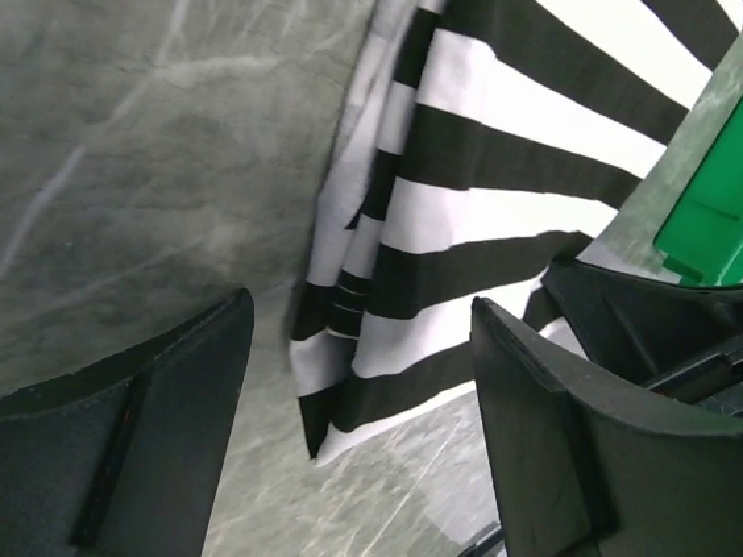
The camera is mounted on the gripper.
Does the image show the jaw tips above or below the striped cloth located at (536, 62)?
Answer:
below
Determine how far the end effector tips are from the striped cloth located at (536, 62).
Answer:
9.6 centimeters
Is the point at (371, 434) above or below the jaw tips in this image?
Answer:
below
